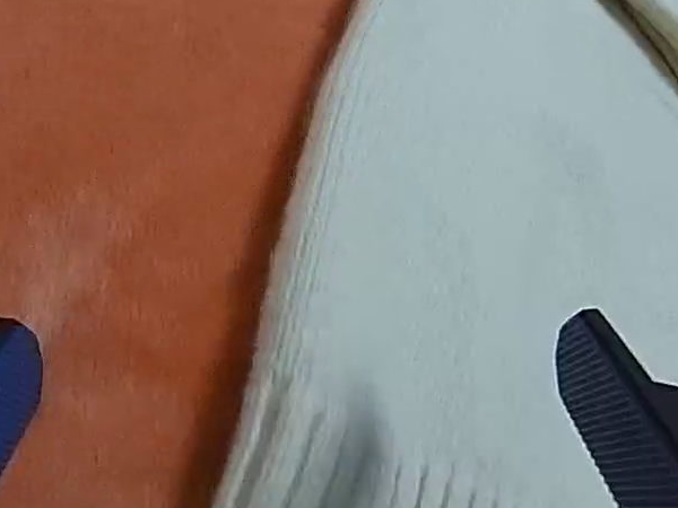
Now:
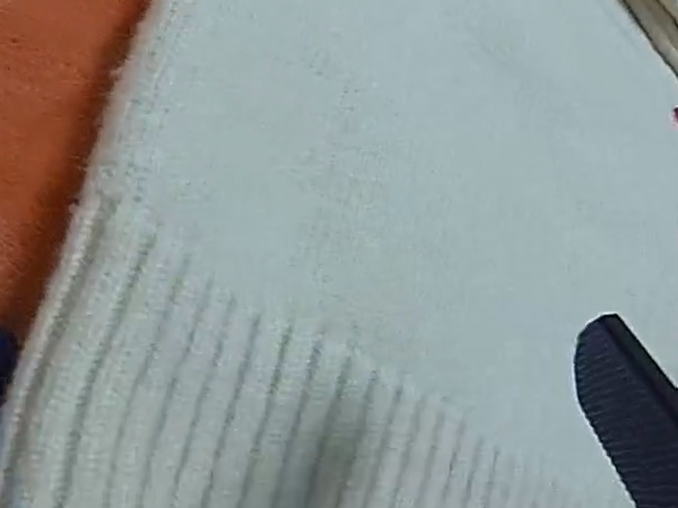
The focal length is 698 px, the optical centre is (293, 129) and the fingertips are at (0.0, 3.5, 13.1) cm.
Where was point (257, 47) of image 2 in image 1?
[388, 216]
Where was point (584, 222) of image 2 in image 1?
[662, 326]
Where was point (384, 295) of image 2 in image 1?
[501, 427]
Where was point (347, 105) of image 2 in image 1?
[463, 257]
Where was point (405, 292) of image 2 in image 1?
[516, 417]
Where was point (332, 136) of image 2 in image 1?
[454, 289]
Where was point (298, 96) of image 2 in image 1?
[425, 256]
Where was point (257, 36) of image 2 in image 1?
[387, 204]
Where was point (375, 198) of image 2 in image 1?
[490, 340]
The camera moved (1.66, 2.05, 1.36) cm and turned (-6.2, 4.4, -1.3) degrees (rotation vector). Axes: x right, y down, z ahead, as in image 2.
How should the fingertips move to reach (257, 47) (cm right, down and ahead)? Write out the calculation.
Match in image 1: (388, 216)
Lens distortion: small
Without the rotation = (388, 216) rotated by (6.2, -4.4, 1.3) degrees = (332, 141)
Shift in y = 141 - 47 = 94 px
Pixels from centre = 141 - 129 = 12 px
Depth = (focal length * move down - pixels from centre * move ahead) / shift = (698 * 2.05 - 12 * 1.36) / 94 = (1430.9 - 16.32) / 94 = 1414.58 / 94 = 15.0 cm
Right of the camera = (x - centre x) * depth / focal length = (257 - 293) * 15.0 / 698 = -0.8 cm
Down from the camera = (y - centre y) * depth / focal length = (47 - 129) * 15.0 / 698 = -1.8 cm
From the fingertips = (right, down, depth) - fingertips = (-0.8, -1.8, 15.0) - (0.0, 3.5, 13.1) = (-0.8, -5.3, 1.9) cm
Is that point where the fingertips would close? no
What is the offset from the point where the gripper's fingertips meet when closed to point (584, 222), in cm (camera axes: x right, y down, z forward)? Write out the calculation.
Match in image 1: (662, 326)
Lens distortion: too large to triangulate
Depth by eye ≈ 22.1 cm
Right of the camera ≈ 9.9 cm
Down from the camera ≈ 3.2 cm
From the fingertips = (right, down, depth) - fingertips = (9.9, 3.2, 22.1) - (0.0, 3.5, 13.1) = (9.9, -0.3, 9.0) cm
Is that point where the fingertips would close? no
